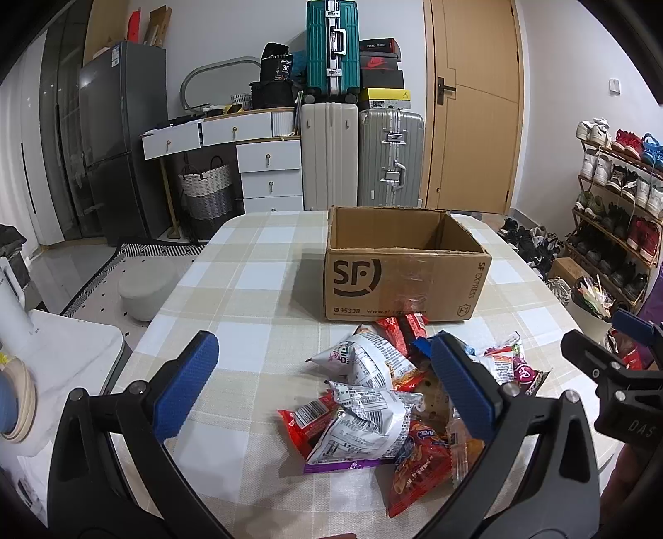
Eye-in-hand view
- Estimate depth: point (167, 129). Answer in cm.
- I'd estimate 135.0 cm.
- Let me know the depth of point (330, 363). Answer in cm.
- Somewhere near 26.6 cm.
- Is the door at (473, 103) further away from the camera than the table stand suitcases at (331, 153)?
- yes
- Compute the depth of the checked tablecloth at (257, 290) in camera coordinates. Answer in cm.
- That's 42.9 cm.
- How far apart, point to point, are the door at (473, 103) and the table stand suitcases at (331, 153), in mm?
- Close to 1657 mm.
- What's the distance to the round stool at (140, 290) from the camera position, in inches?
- Estimated at 39.4 in.
